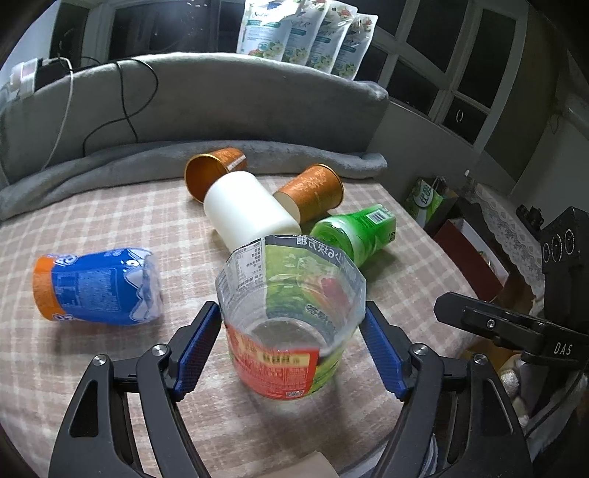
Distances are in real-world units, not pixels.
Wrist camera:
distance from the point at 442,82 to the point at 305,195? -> 186.7 cm
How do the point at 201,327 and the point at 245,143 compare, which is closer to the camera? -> The point at 201,327
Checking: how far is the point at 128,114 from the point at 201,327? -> 34.0 cm
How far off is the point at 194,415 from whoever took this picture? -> 12.3 cm
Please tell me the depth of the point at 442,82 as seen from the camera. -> 110.9 cm
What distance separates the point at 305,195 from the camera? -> 26.6 cm
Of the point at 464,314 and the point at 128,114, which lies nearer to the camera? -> The point at 464,314
